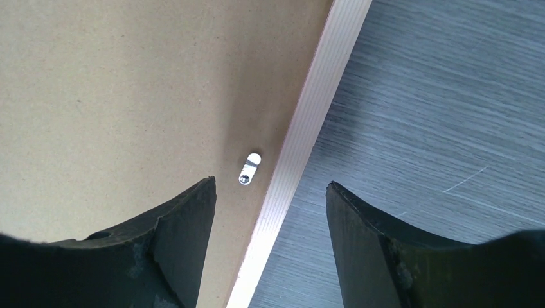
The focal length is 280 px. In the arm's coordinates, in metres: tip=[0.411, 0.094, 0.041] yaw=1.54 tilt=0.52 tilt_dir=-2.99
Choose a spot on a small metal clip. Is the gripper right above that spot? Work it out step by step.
Small metal clip: at (254, 158)
Where the gripper would land: (271, 174)
Gap right in the picture ≈ -0.010 m
Gap up in the picture ≈ 0.007 m
Picture right, in the arm's axes = (cos(yaw), sin(yaw)) = (cos(1.54), sin(1.54)) = (0.031, 1.000)
Picture up, in the arm's axes = (-sin(yaw), cos(yaw)) = (-1.000, 0.031)
Move = gap right * picture right + gap up * picture up = -0.010 * (0.031, 1.000) + 0.007 * (-1.000, 0.031) = (-0.007, -0.010) m
Goal = tip + move = (0.411, 0.094) + (-0.007, -0.010) = (0.404, 0.084) m
Length of the move = sqrt((-0.007)^2 + (-0.010)^2) = 0.012 m
Lined up (within 0.02 m)? 0.012 < 0.02, so yes
